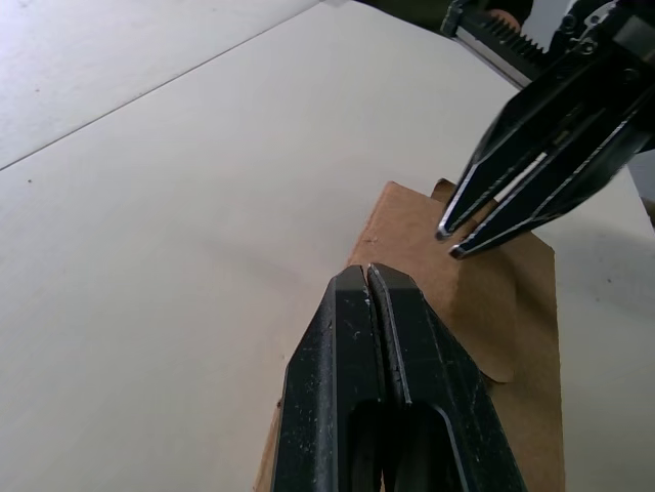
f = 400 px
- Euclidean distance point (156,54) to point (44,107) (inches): 4.0
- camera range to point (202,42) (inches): 13.4
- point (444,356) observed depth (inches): 2.5
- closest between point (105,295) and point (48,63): point (105,295)
